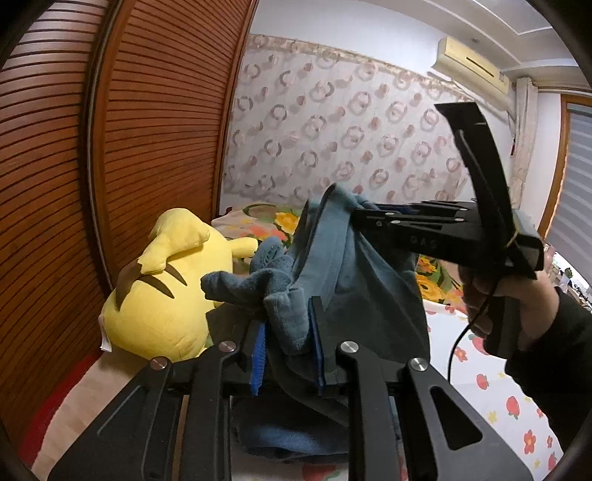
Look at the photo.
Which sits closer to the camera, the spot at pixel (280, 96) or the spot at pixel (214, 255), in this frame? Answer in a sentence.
Of the spot at pixel (280, 96) and the spot at pixel (214, 255), the lower depth value goes to the spot at pixel (214, 255).
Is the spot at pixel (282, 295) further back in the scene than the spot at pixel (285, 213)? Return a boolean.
False
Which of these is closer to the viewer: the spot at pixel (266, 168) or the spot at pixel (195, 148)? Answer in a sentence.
Checking the spot at pixel (266, 168) against the spot at pixel (195, 148), the one with less depth is the spot at pixel (195, 148).
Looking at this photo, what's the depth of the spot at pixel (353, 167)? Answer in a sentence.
The spot at pixel (353, 167) lies at roughly 6.0 feet from the camera.
